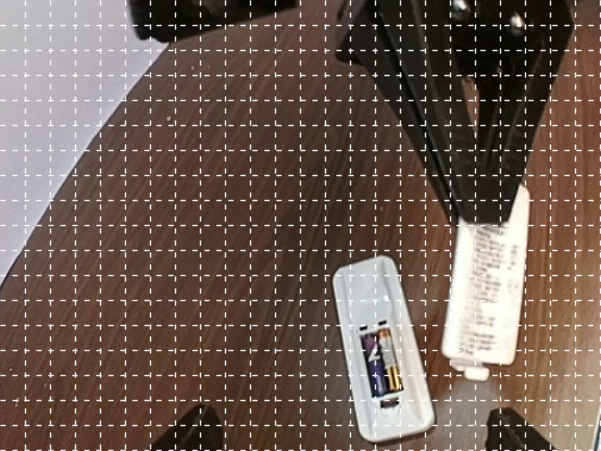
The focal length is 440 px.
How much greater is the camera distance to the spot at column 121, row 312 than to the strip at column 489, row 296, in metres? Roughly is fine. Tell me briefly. 0.30 metres more distance.
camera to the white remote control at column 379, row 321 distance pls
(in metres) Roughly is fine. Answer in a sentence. That's 0.29 metres.
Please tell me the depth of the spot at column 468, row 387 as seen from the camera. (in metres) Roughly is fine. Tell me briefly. 0.26 metres, roughly.
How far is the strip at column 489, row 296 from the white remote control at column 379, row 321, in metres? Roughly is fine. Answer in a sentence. They're about 0.18 metres apart.
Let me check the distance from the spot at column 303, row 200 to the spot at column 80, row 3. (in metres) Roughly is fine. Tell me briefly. approx 0.54 metres
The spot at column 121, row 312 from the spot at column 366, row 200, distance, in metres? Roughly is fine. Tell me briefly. Close to 0.27 metres.
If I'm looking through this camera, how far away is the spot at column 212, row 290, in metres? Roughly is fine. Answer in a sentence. It's about 0.39 metres away.
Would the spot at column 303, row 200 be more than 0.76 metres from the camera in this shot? No
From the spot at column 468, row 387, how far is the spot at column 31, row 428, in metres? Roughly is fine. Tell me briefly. Around 0.44 metres.
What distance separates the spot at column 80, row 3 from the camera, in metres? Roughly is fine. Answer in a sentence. It's about 0.60 metres away.
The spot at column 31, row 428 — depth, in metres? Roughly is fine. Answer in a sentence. The camera is 0.38 metres from the spot at column 31, row 428.
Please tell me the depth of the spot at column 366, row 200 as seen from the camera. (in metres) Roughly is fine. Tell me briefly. 0.38 metres.
